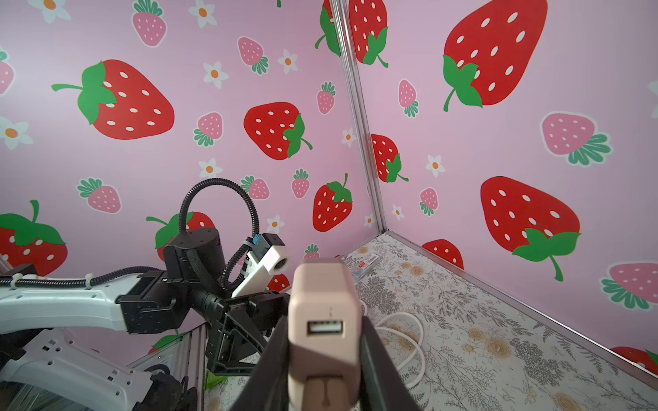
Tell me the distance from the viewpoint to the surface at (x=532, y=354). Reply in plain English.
It's 44.2 cm away.
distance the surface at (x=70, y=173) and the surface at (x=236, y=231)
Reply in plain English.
Close to 41.1 cm.
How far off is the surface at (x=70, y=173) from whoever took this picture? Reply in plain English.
Approximately 55.4 cm.
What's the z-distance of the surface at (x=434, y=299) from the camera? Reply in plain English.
Close to 60.7 cm.
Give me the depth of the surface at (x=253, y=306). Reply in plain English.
Maybe 29.6 cm.
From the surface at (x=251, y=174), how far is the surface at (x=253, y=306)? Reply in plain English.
Roughly 49.9 cm in a straight line.
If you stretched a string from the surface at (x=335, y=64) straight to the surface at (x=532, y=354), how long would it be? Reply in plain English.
roughly 85.2 cm
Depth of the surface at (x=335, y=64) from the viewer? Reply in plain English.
The camera is 76.4 cm from the surface at (x=335, y=64).
